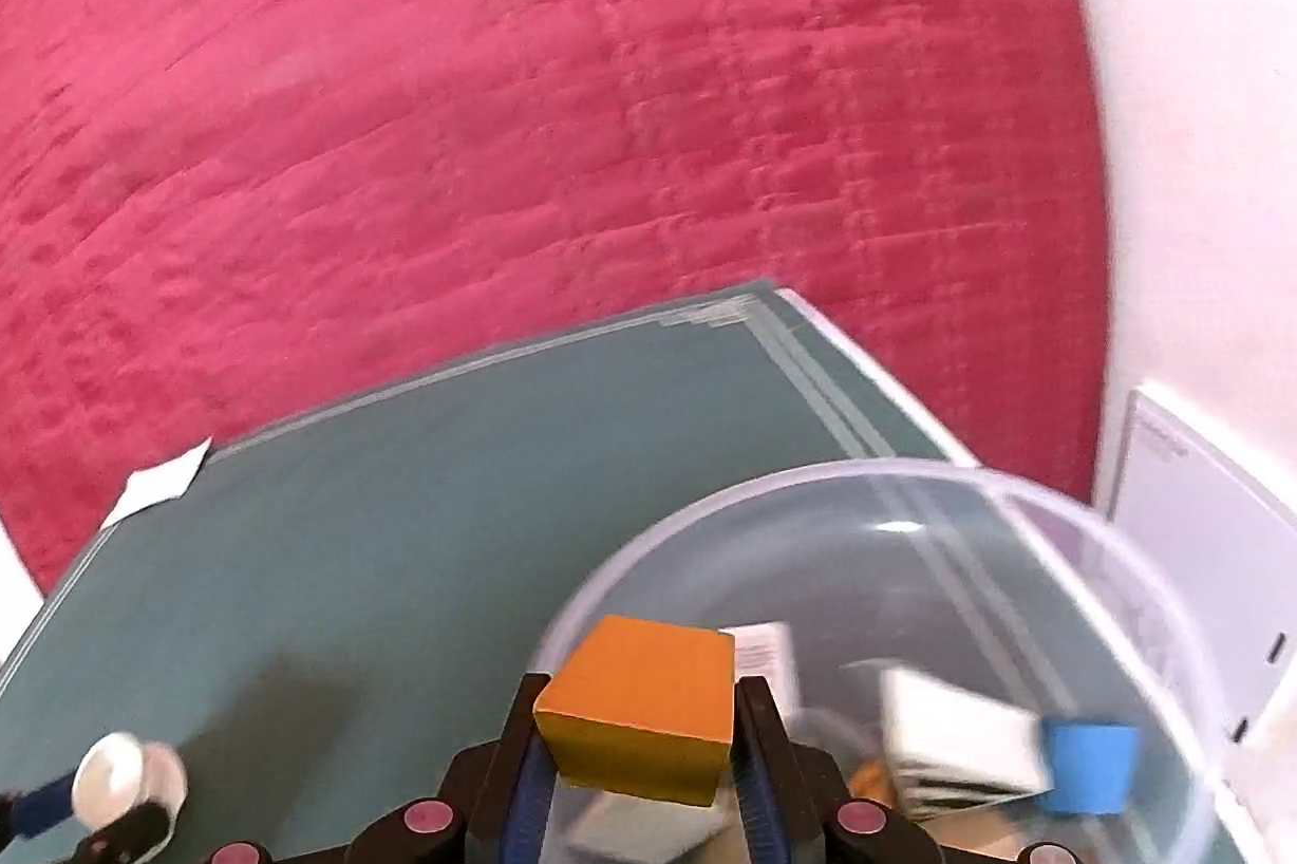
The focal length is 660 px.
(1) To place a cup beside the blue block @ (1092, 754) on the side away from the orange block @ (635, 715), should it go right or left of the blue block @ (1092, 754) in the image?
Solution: right
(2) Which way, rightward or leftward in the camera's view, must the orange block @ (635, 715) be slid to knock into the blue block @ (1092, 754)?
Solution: rightward
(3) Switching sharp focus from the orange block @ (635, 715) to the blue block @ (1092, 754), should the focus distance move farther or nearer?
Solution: farther
